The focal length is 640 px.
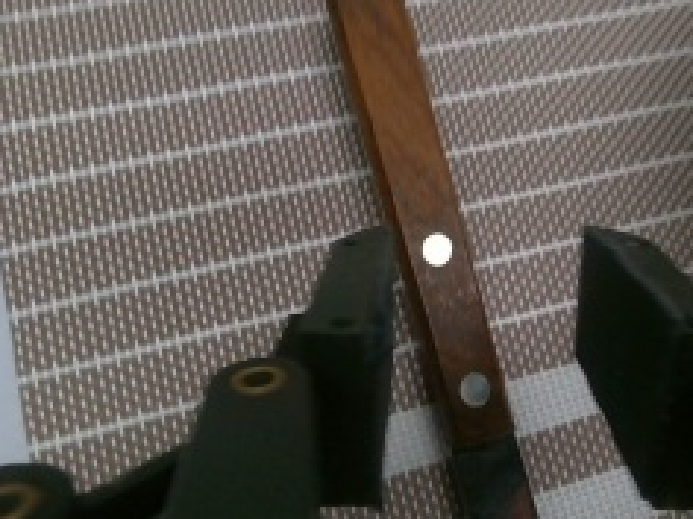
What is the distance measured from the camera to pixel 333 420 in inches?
3.06

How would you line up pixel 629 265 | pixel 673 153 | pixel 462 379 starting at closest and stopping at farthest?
pixel 629 265
pixel 462 379
pixel 673 153

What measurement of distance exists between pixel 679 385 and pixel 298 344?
0.046 meters

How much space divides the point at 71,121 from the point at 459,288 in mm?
88

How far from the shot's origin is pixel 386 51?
13.2 centimetres

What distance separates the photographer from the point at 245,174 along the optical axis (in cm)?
13.7

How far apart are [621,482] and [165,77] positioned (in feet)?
0.417

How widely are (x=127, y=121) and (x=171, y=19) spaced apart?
1.02 inches

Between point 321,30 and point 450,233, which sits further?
point 321,30

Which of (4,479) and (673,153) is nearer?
(4,479)

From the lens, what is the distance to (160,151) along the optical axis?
0.139 meters

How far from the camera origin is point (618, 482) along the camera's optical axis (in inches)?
4.78

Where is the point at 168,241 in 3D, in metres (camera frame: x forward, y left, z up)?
(0.134, 0.035, 0.004)

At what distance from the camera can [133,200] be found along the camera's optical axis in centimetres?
13.6

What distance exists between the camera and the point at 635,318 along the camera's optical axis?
8.1cm

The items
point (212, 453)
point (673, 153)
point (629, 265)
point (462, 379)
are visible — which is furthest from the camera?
point (673, 153)

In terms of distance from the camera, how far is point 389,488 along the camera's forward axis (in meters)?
0.122

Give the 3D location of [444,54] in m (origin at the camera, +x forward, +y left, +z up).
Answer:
(0.144, -0.023, 0.047)

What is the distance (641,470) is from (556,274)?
0.192ft

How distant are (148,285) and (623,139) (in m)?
0.107

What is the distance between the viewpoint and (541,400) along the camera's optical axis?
12.6 centimetres

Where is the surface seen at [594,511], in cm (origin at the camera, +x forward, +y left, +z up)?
(12.0, -4.9, -5.0)

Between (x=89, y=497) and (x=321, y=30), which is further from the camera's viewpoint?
(x=321, y=30)
